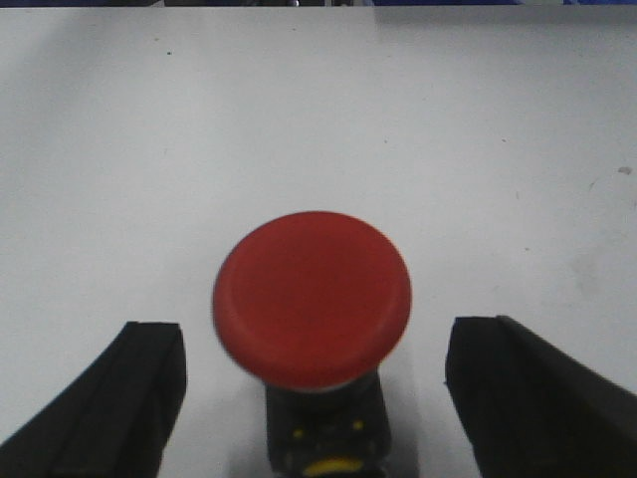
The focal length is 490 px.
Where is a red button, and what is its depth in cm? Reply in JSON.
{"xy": [313, 294], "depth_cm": 9.3}
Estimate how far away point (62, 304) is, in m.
0.178
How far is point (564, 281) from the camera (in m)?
0.174
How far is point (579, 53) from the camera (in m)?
0.286
